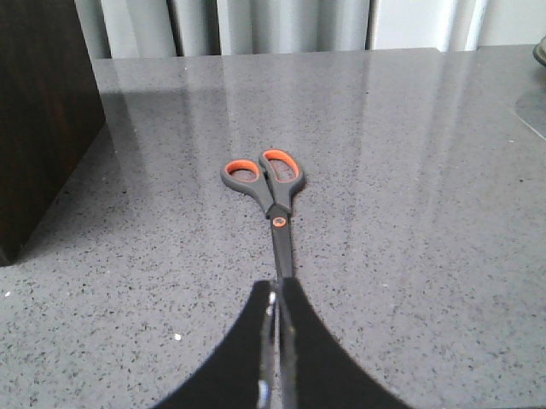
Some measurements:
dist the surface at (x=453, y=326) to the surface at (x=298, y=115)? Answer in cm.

33.6

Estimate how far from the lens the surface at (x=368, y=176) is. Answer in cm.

41.5

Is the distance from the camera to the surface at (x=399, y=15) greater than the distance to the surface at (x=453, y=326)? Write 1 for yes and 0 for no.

1

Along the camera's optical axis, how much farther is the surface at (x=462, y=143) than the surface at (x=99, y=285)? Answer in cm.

16.3

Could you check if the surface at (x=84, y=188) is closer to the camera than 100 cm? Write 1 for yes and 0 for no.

1

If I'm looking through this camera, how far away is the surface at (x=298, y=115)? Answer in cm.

53.4

